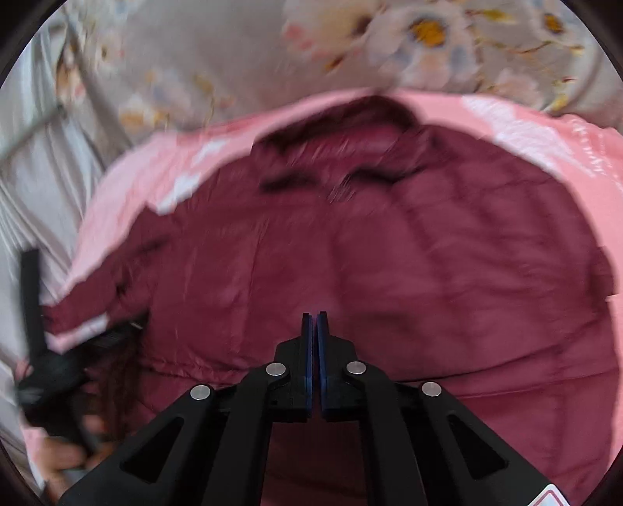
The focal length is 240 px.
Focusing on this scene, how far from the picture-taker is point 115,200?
42.5cm

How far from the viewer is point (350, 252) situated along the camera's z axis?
179mm

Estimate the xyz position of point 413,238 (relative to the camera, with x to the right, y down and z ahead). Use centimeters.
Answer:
(7.4, -1.7, 16.7)

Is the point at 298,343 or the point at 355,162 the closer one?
the point at 298,343

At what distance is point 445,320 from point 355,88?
470 mm

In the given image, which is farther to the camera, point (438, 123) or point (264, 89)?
point (264, 89)

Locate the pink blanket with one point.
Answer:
(545,129)

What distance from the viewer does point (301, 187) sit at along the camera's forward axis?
25.6 cm

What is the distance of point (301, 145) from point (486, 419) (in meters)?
0.35

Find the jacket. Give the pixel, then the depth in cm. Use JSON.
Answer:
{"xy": [428, 265], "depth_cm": 14.9}

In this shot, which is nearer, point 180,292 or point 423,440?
point 423,440

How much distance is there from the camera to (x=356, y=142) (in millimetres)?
271

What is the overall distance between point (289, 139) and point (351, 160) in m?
0.11

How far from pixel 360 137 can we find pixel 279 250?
0.18 m

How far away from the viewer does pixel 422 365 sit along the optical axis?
10.8 centimetres

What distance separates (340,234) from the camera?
19.5cm

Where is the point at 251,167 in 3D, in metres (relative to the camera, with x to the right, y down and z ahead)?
(-0.085, -0.131, 0.309)

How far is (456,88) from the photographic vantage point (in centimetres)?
32.8

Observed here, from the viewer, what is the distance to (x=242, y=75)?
1.230 ft
